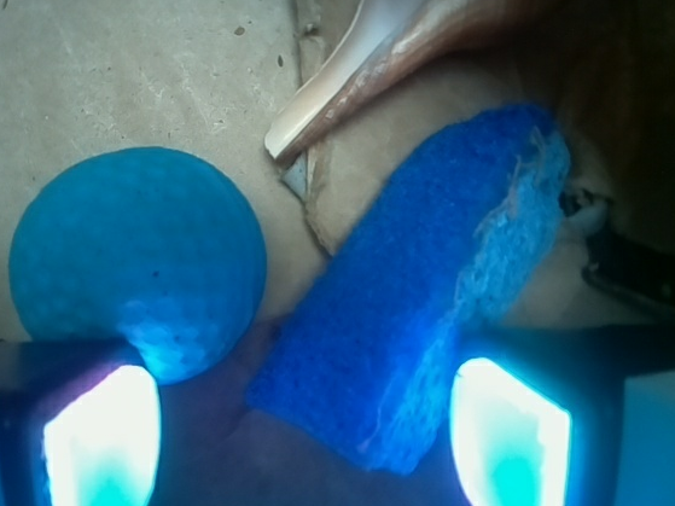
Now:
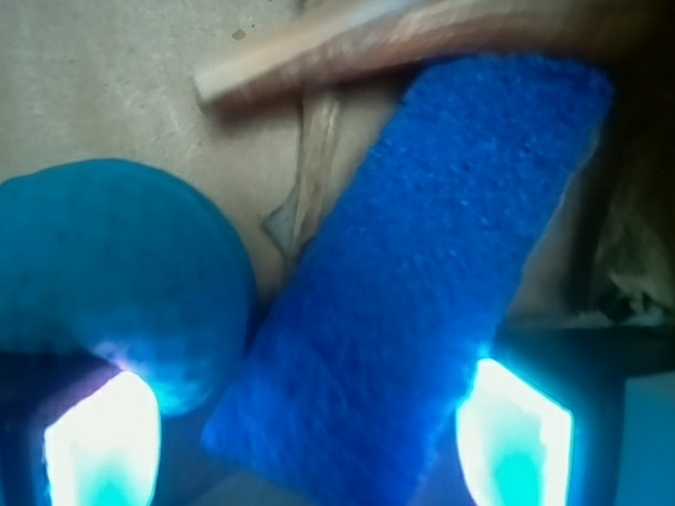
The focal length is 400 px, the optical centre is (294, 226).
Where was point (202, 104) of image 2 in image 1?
moved
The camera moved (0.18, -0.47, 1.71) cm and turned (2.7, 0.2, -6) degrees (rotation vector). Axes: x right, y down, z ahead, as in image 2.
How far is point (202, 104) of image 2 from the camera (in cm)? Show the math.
Match in image 1: it moved, so can't triangulate
Estimated depth ≈ 7.2 cm
